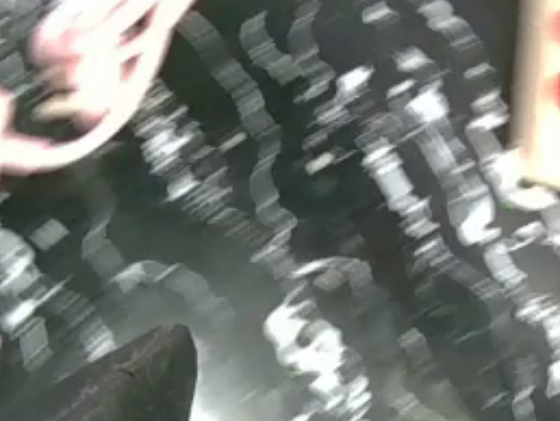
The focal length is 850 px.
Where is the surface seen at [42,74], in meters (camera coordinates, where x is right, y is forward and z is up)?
(-0.112, 0.435, 0.065)

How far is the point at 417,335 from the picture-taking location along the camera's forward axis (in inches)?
18.19

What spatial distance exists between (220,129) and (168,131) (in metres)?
0.027

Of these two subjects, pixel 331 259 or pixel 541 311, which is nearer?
pixel 331 259

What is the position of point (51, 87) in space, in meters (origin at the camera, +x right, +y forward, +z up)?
(-0.108, 0.435, 0.059)

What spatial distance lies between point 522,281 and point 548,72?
12.8 centimetres

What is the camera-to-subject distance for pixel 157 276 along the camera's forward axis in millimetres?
429

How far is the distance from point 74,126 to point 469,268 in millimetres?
225

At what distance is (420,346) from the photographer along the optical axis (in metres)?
0.461

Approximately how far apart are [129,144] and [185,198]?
1.50 inches

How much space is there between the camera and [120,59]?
1.369ft

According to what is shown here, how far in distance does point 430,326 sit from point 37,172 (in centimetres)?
21.7

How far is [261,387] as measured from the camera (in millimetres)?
430

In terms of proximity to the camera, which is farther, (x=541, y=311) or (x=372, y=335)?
(x=541, y=311)

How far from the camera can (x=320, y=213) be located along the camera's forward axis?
461 millimetres

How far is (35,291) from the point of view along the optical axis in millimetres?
411

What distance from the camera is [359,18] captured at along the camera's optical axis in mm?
497

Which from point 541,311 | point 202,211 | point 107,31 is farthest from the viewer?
point 541,311

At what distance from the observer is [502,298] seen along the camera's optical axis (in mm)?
483

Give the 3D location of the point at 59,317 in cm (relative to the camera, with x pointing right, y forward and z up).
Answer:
(-10.0, 41.1, -5.0)

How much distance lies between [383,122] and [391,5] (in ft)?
0.247

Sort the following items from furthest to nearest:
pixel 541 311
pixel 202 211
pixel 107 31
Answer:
pixel 541 311
pixel 202 211
pixel 107 31
